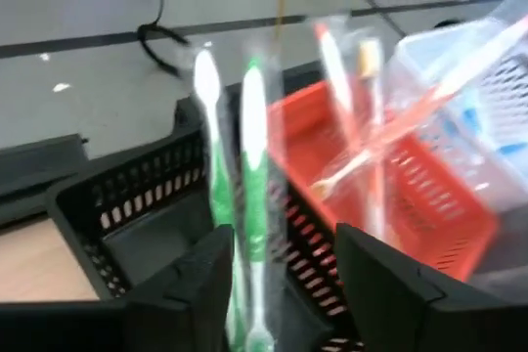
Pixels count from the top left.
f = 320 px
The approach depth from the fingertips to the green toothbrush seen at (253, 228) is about 53 millimeters.
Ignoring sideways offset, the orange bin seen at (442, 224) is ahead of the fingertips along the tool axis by 114 millimeters.
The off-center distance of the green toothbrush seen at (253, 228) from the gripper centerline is 10 millimeters left.
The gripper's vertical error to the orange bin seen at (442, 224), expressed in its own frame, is 57 millimeters down.
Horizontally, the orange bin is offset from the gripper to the right.
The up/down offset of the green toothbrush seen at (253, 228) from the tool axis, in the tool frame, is 27 millimeters down.
